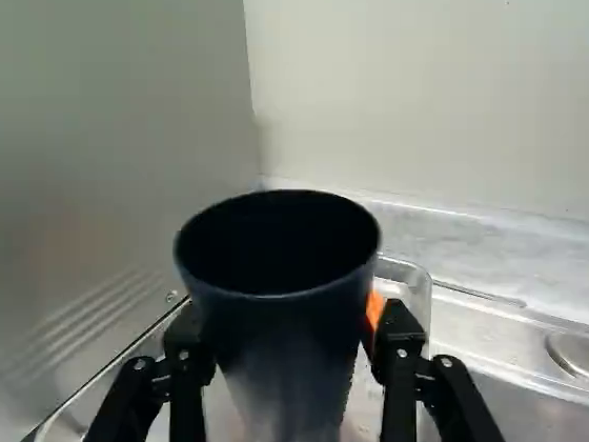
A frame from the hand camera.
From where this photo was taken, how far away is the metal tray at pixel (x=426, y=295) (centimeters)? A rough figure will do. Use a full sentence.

The distance between the lens and the metal tray at pixel (x=426, y=295) is 28 centimeters.

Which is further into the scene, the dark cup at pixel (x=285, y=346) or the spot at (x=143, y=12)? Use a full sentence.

Comparing how far the dark cup at pixel (x=285, y=346) and the spot at (x=143, y=12) are from the camera, the farther is the spot at (x=143, y=12).

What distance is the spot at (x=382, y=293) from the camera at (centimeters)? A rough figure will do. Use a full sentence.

The distance from the camera to the spot at (x=382, y=293) is 30 centimeters.

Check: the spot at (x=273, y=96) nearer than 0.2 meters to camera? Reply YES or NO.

NO

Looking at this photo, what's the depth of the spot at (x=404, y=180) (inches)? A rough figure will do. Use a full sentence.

In this image, the depth of the spot at (x=404, y=180) is roughly 13 inches.

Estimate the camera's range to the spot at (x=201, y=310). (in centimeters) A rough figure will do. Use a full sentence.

In camera coordinates, the spot at (x=201, y=310) has a depth of 9 centimeters.

